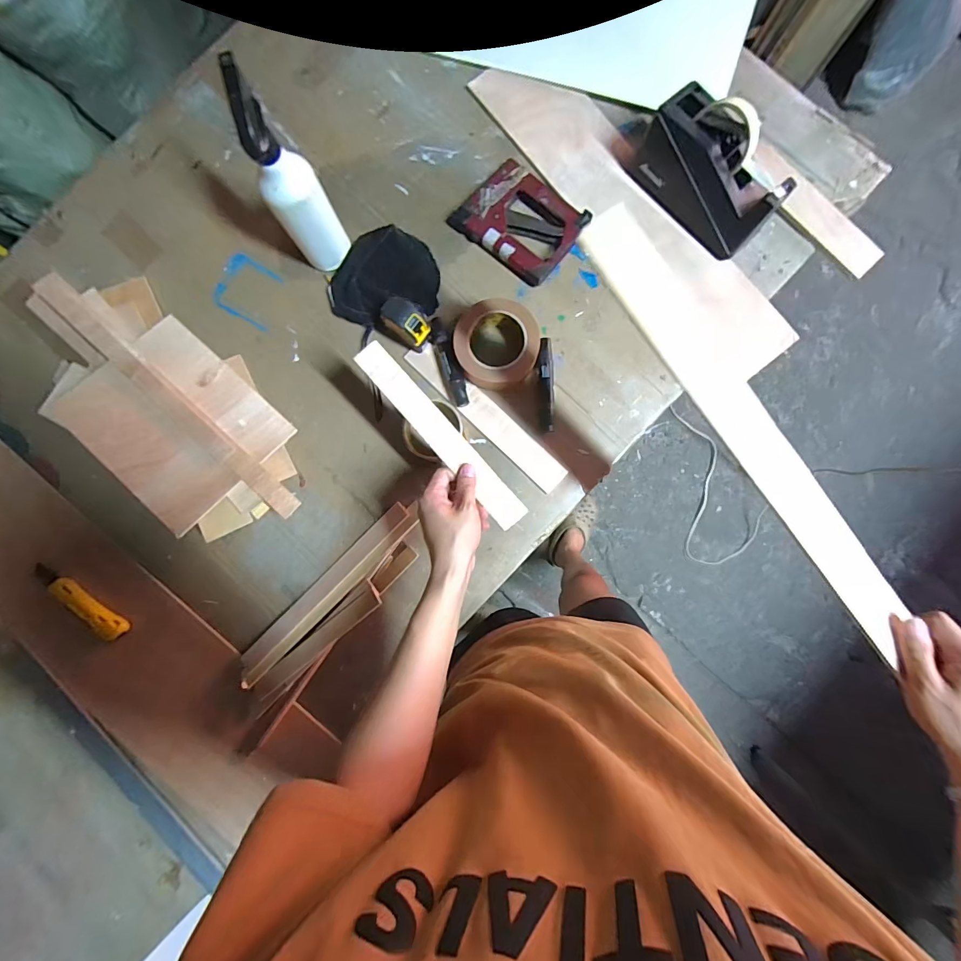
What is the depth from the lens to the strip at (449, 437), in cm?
49.9
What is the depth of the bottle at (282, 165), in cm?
52.3
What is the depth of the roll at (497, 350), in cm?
58.9
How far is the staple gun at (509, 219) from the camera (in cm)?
61.7
